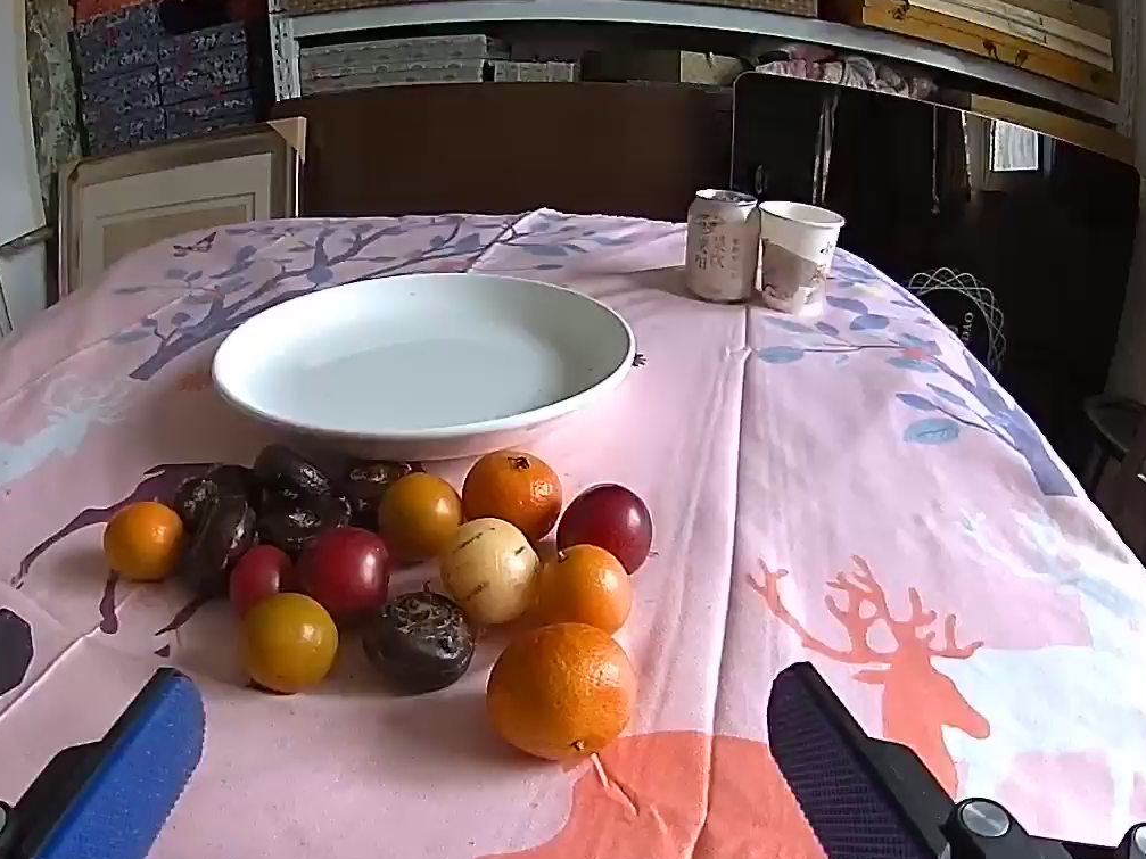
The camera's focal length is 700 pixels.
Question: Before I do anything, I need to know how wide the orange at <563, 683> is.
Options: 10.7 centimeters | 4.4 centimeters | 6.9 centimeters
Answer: 4.4 centimeters

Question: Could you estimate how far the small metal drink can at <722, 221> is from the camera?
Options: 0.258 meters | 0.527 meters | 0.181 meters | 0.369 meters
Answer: 0.527 meters

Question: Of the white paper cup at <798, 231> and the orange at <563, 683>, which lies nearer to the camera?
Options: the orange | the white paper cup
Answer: the orange

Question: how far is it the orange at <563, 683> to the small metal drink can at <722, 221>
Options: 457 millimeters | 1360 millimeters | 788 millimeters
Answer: 457 millimeters

